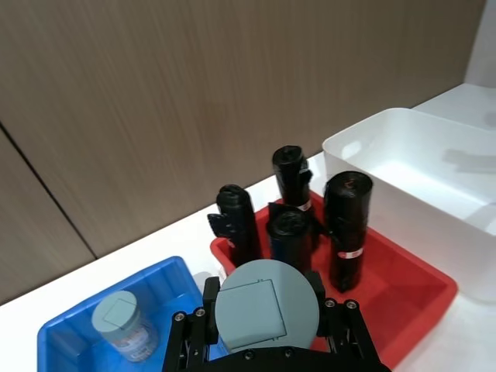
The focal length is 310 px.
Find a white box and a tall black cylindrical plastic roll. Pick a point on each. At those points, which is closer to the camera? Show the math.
White box: pixel (431, 164), depth ≈ 53.0 cm
Tall black cylindrical plastic roll: pixel (349, 190), depth ≈ 31.6 cm
Compare the depths: 31.6 < 53.0
Closer: tall black cylindrical plastic roll
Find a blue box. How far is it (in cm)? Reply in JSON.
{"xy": [71, 346], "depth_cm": 37.3}
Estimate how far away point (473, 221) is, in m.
0.451
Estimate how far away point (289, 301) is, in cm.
15.6
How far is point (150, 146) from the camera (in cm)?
48.3
